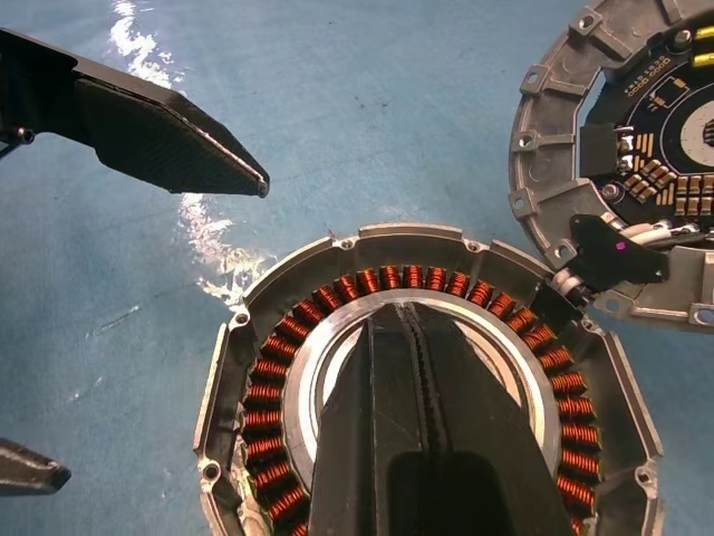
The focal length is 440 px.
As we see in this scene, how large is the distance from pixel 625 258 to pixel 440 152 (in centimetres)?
11.1

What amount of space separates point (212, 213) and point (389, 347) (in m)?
0.118

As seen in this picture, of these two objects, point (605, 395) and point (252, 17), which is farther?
point (252, 17)

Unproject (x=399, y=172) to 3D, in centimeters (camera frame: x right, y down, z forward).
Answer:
(2.0, -4.2, 18.8)

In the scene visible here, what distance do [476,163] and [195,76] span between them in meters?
0.155

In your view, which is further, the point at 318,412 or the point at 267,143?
the point at 267,143

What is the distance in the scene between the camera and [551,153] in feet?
0.376

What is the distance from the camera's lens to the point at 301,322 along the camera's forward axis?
11.3cm

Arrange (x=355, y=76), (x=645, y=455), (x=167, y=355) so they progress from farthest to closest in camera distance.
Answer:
(x=355, y=76), (x=167, y=355), (x=645, y=455)

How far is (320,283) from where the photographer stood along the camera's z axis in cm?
11.9

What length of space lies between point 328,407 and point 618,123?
0.100 metres

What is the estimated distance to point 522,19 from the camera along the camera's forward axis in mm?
283

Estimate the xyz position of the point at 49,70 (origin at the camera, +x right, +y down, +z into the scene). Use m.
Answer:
(-0.072, -0.047, 0.102)

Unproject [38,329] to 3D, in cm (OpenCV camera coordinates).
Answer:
(-10.1, 1.9, 13.9)

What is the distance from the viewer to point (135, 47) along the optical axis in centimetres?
25.0

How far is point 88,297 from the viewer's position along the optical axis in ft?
0.480

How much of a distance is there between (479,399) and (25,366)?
0.446ft

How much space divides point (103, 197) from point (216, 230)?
53 mm

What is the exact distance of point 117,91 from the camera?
0.102 m

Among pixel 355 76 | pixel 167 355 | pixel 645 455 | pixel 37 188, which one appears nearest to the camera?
pixel 645 455

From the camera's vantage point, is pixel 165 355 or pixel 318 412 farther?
pixel 165 355

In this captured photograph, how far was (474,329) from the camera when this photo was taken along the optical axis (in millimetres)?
109

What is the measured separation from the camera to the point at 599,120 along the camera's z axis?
112 millimetres
